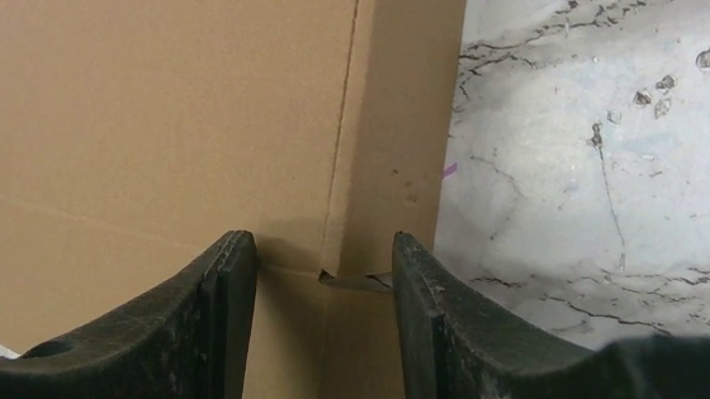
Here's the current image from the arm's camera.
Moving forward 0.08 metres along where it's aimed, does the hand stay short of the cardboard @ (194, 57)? no
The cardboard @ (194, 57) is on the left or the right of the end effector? Horizontally, the cardboard @ (194, 57) is offset from the gripper to the left.
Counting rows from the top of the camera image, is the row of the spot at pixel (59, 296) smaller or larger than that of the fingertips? The row number is larger for the spot at pixel (59, 296).
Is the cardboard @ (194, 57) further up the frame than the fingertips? Yes.
